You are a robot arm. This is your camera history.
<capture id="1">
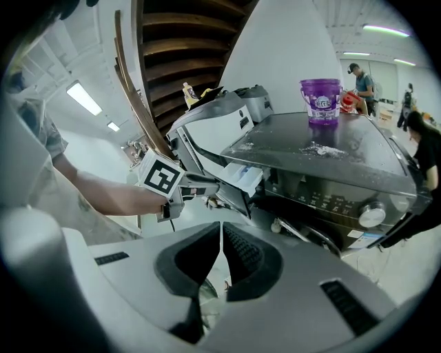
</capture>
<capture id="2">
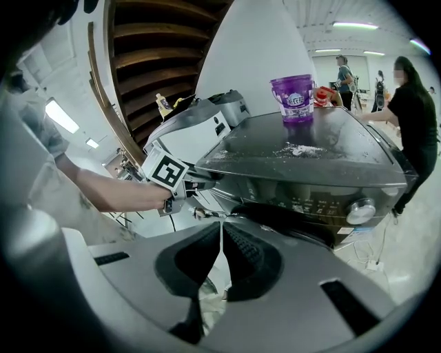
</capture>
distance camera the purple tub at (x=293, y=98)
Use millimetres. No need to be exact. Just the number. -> 287
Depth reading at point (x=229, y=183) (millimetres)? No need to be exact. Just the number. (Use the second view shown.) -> 313
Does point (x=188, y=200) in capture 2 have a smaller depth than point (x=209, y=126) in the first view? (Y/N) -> N.
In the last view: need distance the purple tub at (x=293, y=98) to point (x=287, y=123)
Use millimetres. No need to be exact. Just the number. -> 113
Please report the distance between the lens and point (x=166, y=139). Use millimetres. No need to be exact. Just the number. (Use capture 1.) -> 1564
